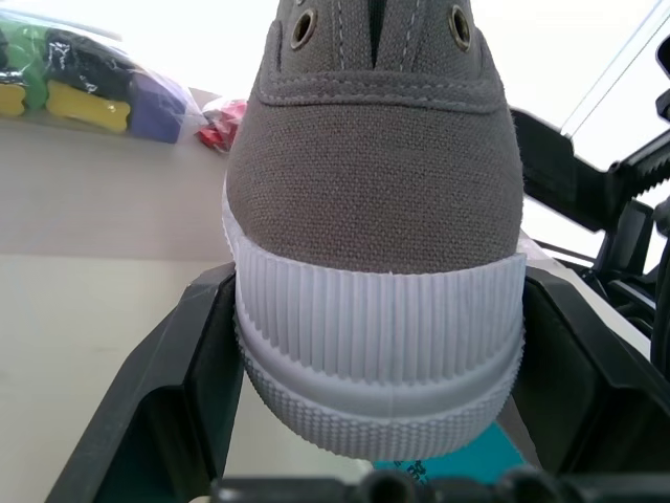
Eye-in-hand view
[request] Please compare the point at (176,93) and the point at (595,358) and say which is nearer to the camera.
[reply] the point at (595,358)
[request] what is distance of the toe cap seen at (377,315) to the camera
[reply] approximately 6.2 cm
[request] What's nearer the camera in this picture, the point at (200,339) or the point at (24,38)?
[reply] the point at (200,339)
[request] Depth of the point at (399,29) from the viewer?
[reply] approximately 6.6 cm
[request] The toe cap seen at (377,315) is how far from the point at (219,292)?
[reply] approximately 3.4 cm
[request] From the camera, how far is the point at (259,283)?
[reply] approximately 6.9 cm
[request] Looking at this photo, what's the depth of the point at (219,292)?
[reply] approximately 8.0 cm
